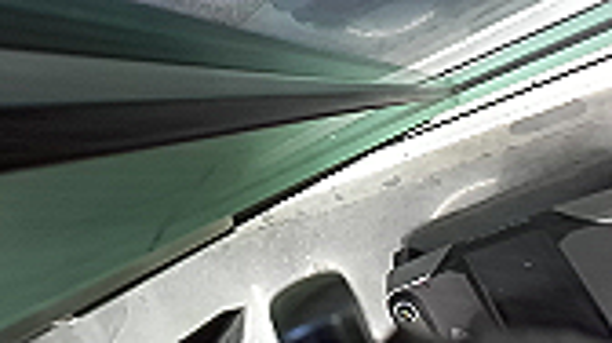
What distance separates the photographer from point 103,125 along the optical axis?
4.09 inches

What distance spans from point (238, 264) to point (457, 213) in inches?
37.69

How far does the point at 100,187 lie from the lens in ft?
0.407

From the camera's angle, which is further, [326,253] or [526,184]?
[326,253]

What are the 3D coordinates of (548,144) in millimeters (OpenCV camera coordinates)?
(584, -65, 788)

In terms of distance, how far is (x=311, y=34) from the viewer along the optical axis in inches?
7.65

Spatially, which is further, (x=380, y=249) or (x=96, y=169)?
(x=380, y=249)

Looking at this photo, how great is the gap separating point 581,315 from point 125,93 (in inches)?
35.85

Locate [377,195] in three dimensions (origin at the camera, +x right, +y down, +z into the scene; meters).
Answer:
(0.250, 0.084, 1.143)

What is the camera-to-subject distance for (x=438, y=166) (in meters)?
0.958

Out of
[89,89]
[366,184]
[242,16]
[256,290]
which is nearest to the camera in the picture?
[89,89]

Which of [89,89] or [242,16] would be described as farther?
[242,16]

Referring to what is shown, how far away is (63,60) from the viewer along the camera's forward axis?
0.108 m

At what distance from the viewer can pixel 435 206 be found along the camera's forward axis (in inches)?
41.10

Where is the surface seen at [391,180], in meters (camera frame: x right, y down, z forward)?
(0.284, 0.031, 1.079)

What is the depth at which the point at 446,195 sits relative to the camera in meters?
0.996

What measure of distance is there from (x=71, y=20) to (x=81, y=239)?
0.082 meters

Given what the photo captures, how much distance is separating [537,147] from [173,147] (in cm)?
91.8

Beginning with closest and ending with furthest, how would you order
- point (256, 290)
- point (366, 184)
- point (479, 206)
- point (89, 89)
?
point (89, 89)
point (479, 206)
point (366, 184)
point (256, 290)

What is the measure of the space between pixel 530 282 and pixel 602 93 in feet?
1.535

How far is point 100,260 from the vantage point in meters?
0.140

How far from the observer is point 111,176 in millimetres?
125

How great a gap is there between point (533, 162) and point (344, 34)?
811mm
